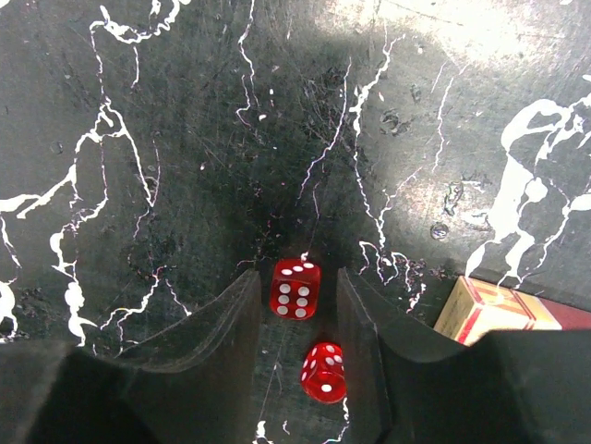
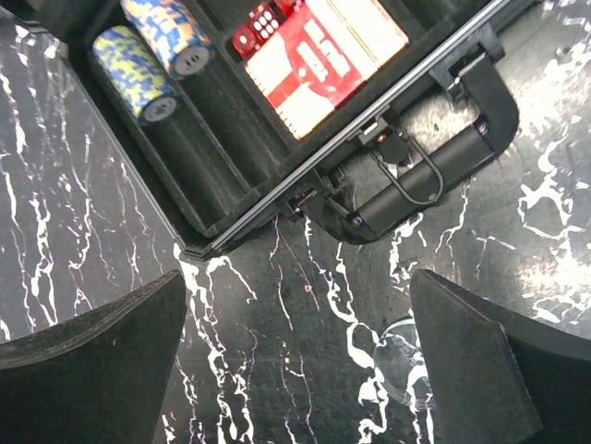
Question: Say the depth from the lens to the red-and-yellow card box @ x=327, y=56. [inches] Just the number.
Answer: 9.8

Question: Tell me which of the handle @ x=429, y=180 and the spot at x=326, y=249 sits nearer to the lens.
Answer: handle @ x=429, y=180

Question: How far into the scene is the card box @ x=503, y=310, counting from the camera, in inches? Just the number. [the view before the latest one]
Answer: 5.4

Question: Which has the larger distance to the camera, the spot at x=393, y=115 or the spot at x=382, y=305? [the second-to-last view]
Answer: spot at x=393, y=115

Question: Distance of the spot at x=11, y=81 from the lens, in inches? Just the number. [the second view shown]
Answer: 16.6

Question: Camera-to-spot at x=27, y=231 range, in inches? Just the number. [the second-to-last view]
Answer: 6.6

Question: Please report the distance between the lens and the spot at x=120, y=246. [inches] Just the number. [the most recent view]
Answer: 15.3

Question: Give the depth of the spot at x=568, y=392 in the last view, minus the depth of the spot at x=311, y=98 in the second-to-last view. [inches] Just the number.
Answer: -3.0

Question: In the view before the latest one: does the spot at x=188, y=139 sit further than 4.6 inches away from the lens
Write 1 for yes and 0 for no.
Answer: 1

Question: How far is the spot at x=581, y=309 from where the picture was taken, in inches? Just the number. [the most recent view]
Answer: 9.4

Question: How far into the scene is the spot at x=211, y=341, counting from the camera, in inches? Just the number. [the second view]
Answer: 14.1

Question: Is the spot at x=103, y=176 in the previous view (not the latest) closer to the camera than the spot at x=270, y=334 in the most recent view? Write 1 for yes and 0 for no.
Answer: 1

